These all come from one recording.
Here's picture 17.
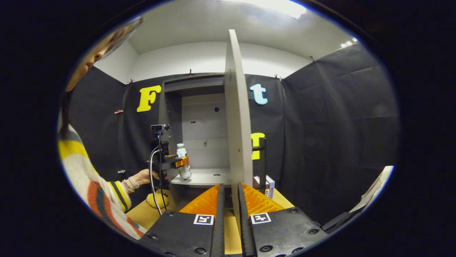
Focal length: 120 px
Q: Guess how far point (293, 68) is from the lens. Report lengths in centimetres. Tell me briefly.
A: Roughly 137.5 cm from the viewpoint.
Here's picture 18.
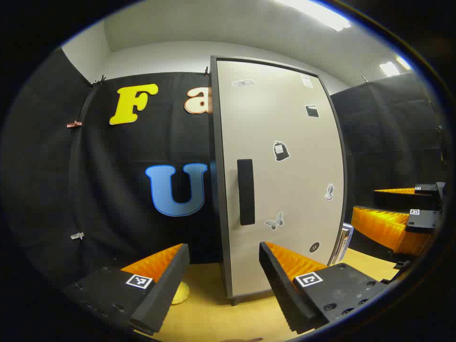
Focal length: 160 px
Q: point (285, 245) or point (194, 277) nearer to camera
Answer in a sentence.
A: Point (285, 245) is closest.
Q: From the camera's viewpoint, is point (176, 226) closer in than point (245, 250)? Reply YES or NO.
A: NO
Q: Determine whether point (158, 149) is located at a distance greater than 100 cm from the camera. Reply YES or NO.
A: NO
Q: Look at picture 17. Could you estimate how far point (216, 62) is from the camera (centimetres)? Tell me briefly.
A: Roughly 118.7 cm.
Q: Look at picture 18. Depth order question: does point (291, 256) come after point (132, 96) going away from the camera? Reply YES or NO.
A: NO
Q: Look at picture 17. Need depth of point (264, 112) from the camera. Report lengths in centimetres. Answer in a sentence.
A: I'd estimate 111.5 cm.
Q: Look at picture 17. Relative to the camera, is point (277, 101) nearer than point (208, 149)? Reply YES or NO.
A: NO
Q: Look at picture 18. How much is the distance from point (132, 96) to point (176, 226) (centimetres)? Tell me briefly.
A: Best guess: 89.2 cm.
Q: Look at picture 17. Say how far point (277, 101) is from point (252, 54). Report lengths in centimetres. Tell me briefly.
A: About 91.1 cm apart.
